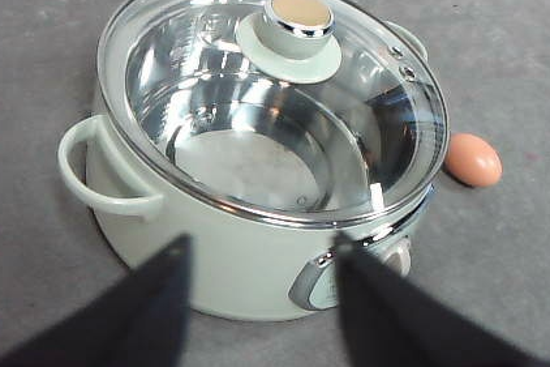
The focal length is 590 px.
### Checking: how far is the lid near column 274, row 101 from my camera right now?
The camera is separated from the lid near column 274, row 101 by 50.0 cm.

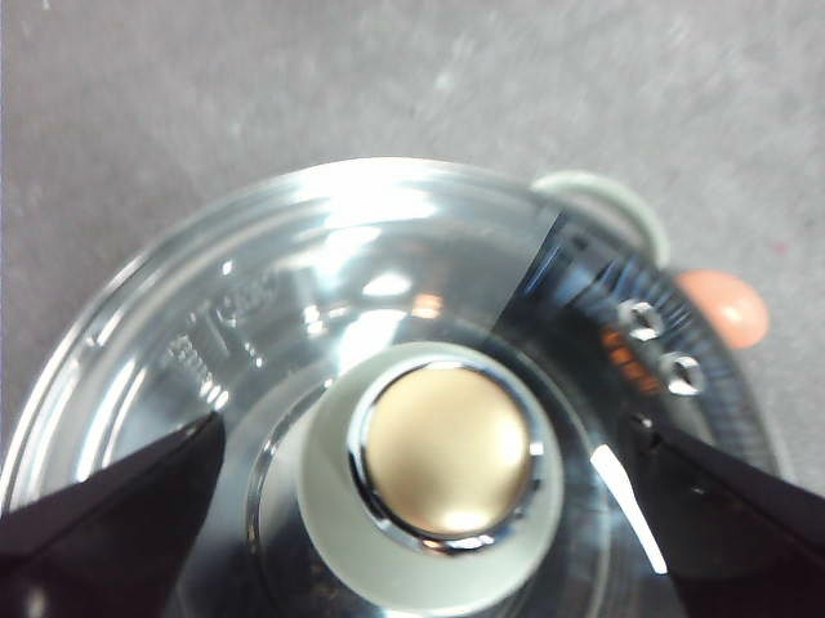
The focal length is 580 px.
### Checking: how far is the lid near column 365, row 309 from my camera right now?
The camera is separated from the lid near column 365, row 309 by 26.2 cm.

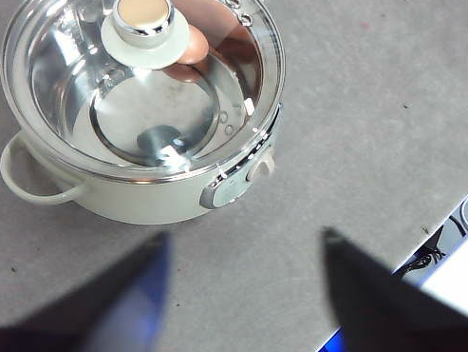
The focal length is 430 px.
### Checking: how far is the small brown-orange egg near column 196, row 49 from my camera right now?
The camera is separated from the small brown-orange egg near column 196, row 49 by 41.8 cm.

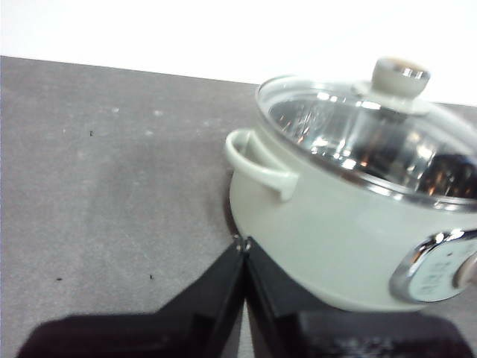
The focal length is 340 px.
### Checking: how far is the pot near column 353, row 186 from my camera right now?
The camera is separated from the pot near column 353, row 186 by 22.7 cm.

